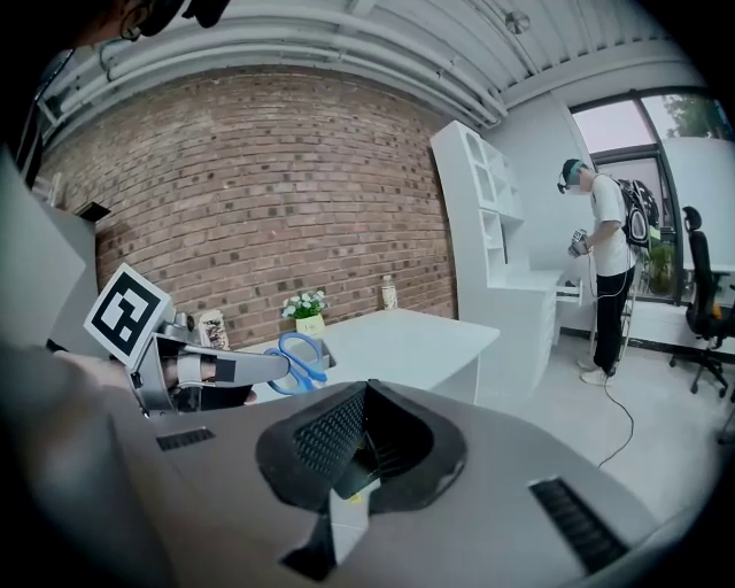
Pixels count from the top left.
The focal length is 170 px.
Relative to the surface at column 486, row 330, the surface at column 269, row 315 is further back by 0.249 m.
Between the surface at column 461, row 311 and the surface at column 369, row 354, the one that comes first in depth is the surface at column 369, row 354.
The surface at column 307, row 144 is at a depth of 0.722 m.
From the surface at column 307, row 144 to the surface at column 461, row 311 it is 1.444 m.
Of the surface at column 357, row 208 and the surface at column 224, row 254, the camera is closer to the surface at column 224, row 254.
